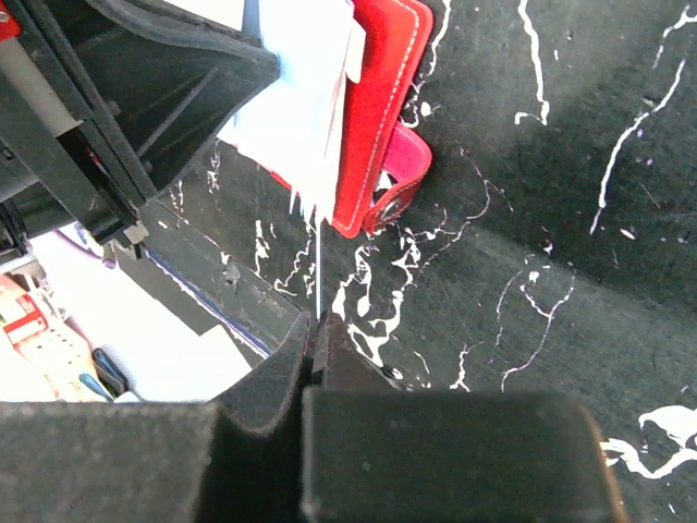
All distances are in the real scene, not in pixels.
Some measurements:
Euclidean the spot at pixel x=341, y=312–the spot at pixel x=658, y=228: 16.1 centimetres
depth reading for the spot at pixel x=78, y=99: 12.5 centimetres
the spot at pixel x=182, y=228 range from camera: 34.7 centimetres
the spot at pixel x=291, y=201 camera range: 24.8 centimetres
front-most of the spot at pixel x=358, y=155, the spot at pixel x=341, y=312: the spot at pixel x=358, y=155
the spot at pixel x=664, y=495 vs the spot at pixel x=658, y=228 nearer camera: the spot at pixel x=658, y=228
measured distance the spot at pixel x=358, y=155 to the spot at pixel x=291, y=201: 6.4 centimetres
